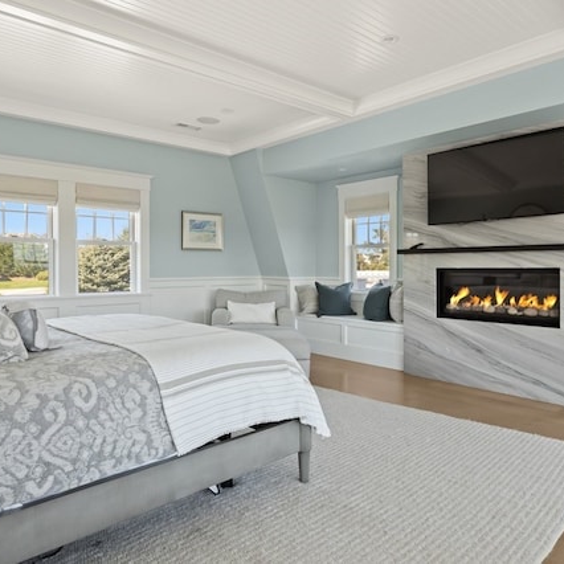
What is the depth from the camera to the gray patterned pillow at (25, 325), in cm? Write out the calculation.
Edge pixels: (14, 301), (46, 349)
True size parallel to the image plane ≈ 26.3 cm
Size in pixels = √((46 - 14)² + (349 - 301)²) = 58 px
Focal length ≈ 490 px
Distance = focal length · true size / size in pixels = 490 · 26.3 / 58 = 222.2 cm
